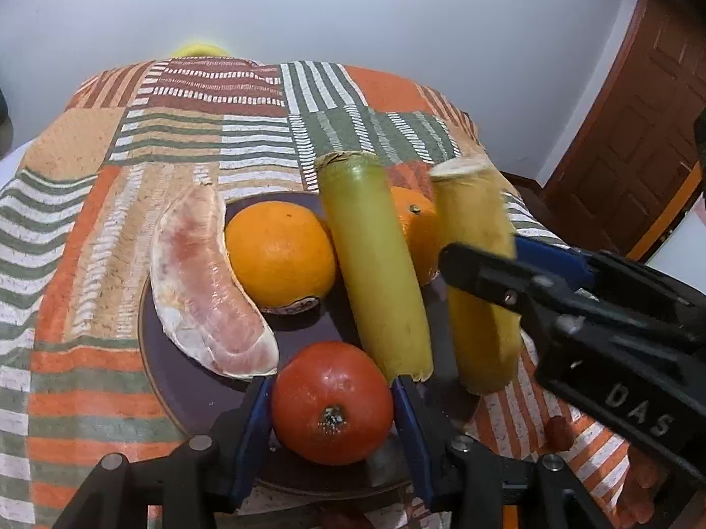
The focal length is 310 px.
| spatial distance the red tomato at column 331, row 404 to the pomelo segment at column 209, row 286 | 76 mm |
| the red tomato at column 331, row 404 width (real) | 42 mm |
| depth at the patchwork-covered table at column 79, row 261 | 150 mm |
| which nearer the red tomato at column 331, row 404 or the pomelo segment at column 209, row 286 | The red tomato |
